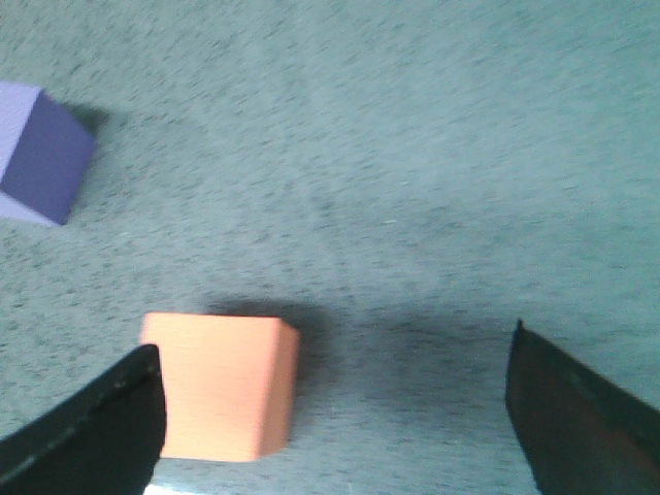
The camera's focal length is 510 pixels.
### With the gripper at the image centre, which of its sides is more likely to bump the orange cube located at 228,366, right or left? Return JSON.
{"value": "left"}

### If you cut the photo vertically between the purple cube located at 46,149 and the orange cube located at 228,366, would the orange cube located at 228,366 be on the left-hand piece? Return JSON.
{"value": "no"}

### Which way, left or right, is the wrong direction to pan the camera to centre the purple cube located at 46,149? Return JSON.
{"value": "right"}

